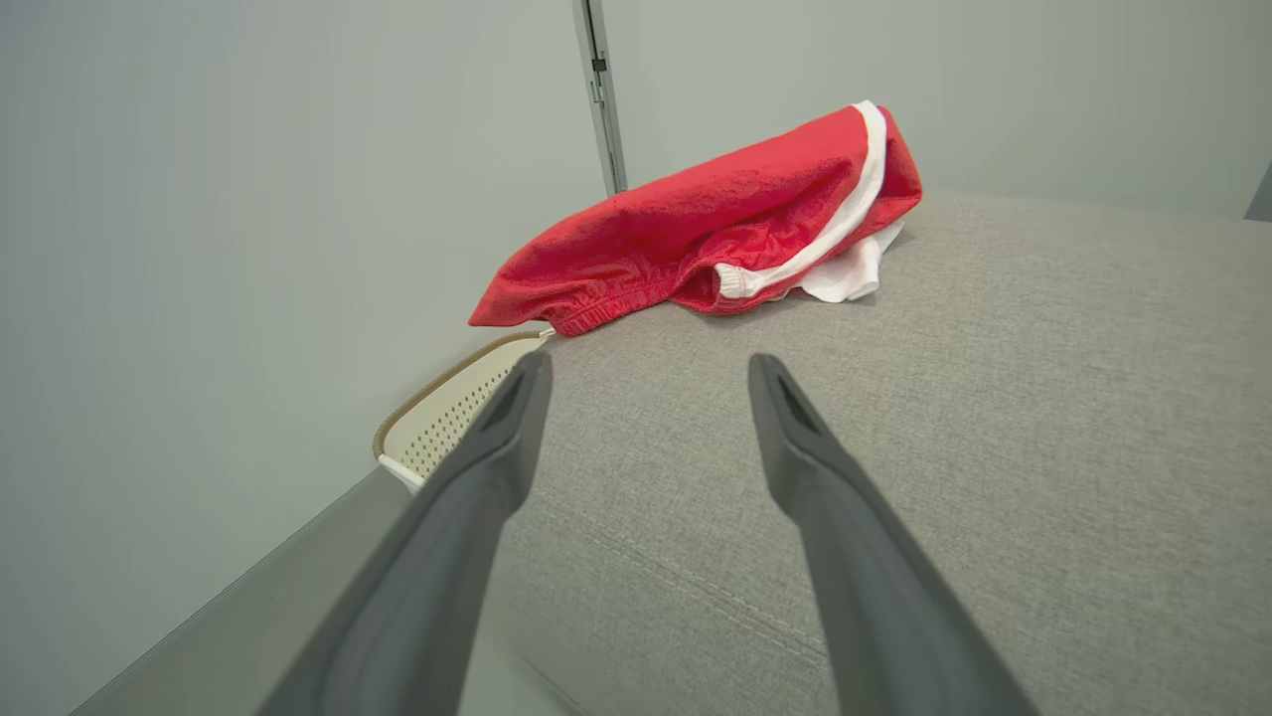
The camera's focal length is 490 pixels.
[INFO] the garment located at 709,240 len: 34.2 centimetres
[INFO] the garment located at 709,240 aperture needed: 10.5 centimetres
[INFO] depth to the garment located at 709,240: 35.7 centimetres
